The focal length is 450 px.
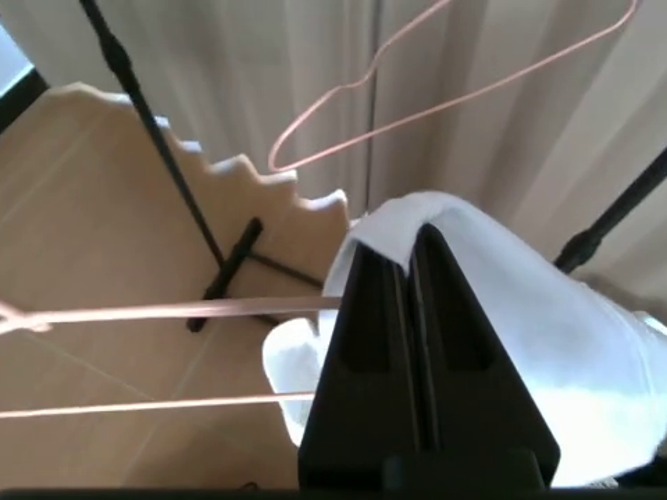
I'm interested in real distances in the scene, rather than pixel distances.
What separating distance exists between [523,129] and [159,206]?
3.334 ft

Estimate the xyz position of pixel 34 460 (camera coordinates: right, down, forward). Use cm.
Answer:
(-66.4, 46.9, 103.8)

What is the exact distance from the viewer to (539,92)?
802 millimetres

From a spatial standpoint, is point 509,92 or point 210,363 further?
point 210,363

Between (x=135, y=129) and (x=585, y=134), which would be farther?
(x=135, y=129)

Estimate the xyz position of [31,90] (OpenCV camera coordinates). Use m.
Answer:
(-0.940, -0.498, 1.455)

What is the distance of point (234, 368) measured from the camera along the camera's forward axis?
1.172 metres

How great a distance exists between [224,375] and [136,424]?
220 millimetres

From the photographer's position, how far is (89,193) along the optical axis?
53.78 inches

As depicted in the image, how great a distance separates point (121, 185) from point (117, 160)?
0.320 feet

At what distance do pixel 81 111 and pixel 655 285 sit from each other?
1.747 m

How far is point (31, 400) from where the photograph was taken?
3.636ft

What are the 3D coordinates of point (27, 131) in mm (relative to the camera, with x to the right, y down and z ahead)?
(-958, -374, 1465)

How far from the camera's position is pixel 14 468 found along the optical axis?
1.029 m

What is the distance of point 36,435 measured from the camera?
1.061 metres

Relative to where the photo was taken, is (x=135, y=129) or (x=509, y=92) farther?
(x=135, y=129)

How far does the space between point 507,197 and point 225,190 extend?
0.852m

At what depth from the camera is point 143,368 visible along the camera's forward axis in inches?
45.51

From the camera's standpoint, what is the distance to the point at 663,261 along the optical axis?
0.945 meters

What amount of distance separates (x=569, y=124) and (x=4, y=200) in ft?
4.879

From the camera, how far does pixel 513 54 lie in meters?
0.764
